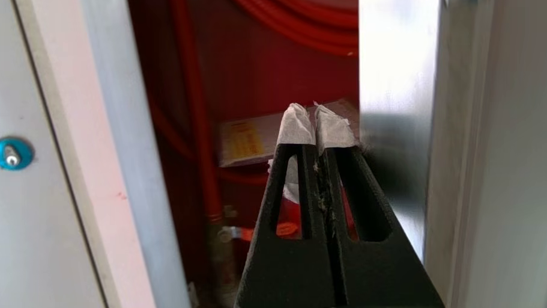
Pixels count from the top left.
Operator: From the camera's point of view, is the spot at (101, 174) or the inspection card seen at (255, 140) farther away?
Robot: The spot at (101, 174)
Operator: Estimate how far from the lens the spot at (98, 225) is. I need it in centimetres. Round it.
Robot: Around 59 cm
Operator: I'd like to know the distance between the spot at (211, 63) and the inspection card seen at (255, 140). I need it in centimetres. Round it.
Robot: Around 13 cm
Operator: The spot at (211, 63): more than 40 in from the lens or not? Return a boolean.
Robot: False
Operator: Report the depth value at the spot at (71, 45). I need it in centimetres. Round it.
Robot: Around 49 cm
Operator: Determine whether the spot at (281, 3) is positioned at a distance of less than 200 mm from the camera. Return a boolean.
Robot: False
